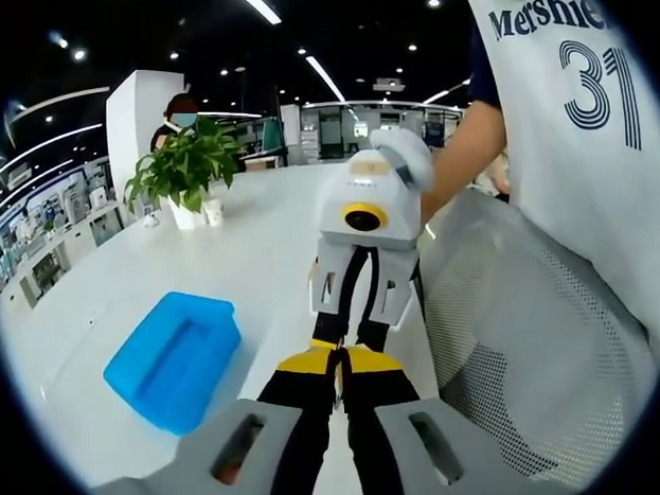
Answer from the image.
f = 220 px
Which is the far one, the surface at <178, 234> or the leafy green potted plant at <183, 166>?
The surface at <178, 234>.
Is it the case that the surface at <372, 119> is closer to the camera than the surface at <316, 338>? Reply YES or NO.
NO.
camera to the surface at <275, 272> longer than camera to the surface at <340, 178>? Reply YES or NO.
YES.
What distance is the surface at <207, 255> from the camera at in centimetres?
45.5 cm.
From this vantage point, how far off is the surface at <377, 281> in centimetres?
16.9 cm.
